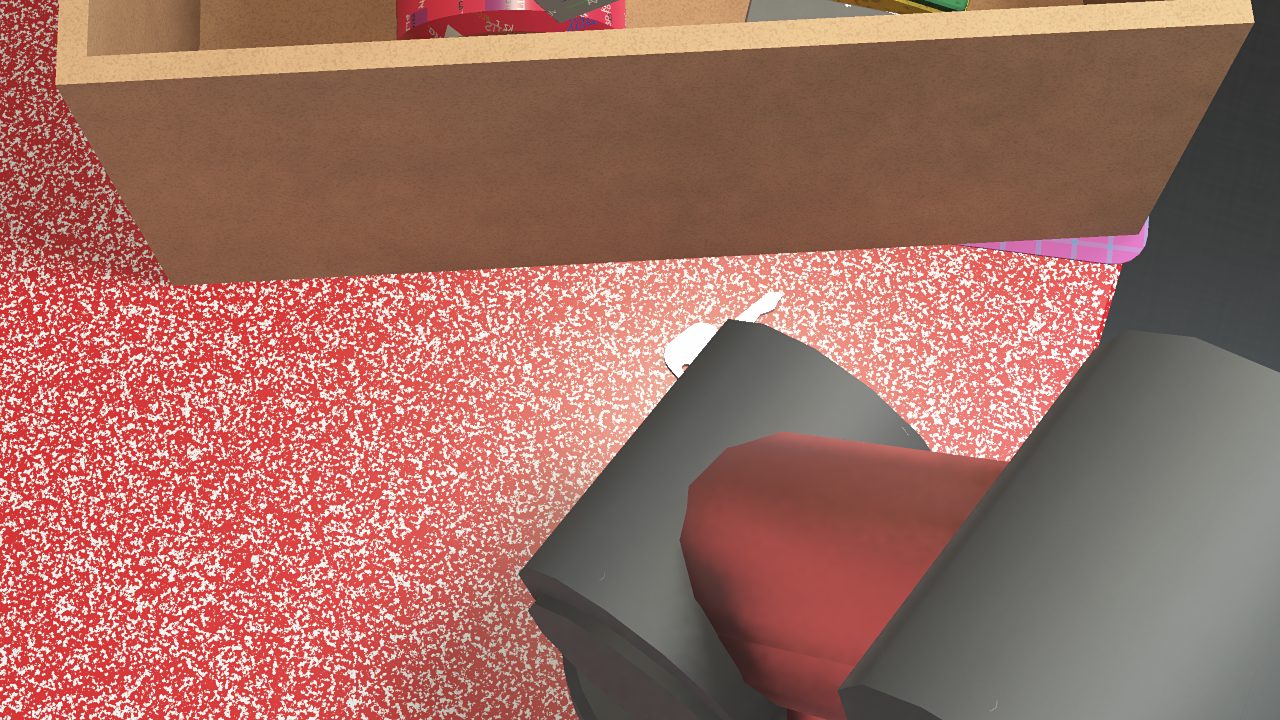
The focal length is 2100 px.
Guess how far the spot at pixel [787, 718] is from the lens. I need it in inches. approx. 24.7 inches
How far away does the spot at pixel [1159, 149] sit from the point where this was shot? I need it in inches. approx. 29.6 inches
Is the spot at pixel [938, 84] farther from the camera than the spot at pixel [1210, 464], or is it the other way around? the spot at pixel [938, 84]
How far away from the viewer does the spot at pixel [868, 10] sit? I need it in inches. approx. 30.4 inches
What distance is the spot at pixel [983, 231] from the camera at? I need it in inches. approx. 32.0 inches
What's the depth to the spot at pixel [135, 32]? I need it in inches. approx. 29.0 inches
